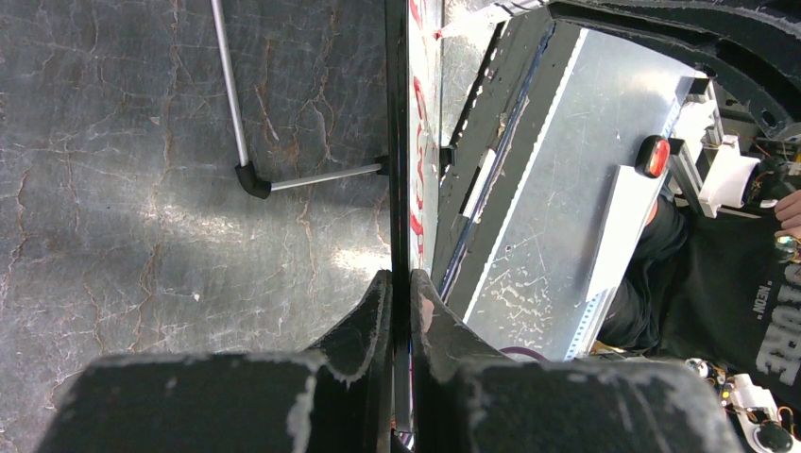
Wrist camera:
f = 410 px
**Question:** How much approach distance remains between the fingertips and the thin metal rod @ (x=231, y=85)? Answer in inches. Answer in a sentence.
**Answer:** Ignoring sideways offset, the thin metal rod @ (x=231, y=85) is ahead of the fingertips along the tool axis by 4.9 in.

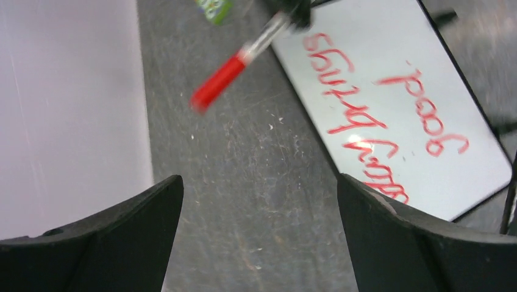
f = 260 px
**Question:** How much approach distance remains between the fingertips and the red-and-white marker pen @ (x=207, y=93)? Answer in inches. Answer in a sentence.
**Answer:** Ignoring sideways offset, the red-and-white marker pen @ (x=207, y=93) is ahead of the fingertips along the tool axis by 1.5 in.

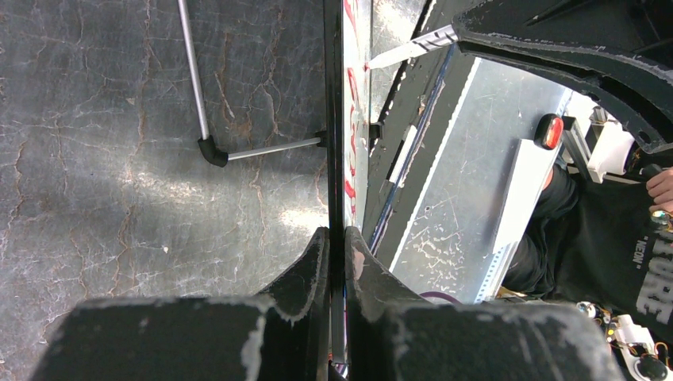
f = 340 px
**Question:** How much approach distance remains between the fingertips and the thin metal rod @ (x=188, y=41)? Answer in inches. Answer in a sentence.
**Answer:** Ignoring sideways offset, the thin metal rod @ (x=188, y=41) is ahead of the fingertips along the tool axis by 5.1 in.

